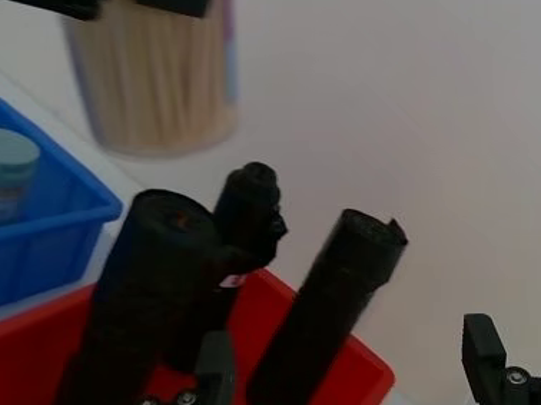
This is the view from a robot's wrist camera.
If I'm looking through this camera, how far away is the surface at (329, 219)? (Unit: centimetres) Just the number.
50.1
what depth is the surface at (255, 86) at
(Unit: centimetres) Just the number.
51.4
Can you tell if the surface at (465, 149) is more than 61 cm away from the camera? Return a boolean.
False
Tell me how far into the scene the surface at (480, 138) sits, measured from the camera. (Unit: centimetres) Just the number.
41.7
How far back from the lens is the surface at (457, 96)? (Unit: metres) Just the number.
0.420
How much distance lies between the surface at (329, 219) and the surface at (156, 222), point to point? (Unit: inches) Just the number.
10.1
